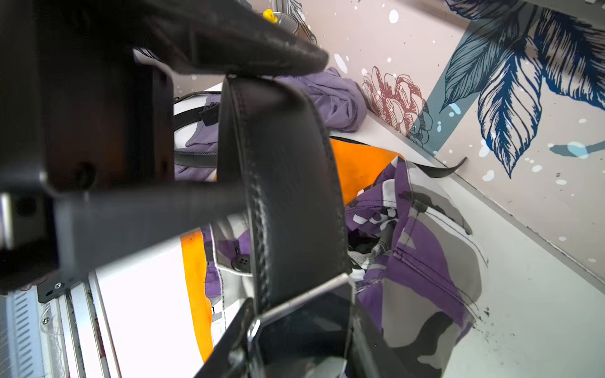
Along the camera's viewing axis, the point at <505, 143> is 42.4 centimetres out.
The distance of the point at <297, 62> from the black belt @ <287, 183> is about 4.5 centimetres.
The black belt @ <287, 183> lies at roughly 7.1 centimetres from the camera.
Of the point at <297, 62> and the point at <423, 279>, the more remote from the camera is the point at <423, 279>.
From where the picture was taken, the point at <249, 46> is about 7.3 centimetres away.
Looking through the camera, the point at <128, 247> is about 6.2 centimetres away.
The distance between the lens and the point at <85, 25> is 6.2 centimetres.
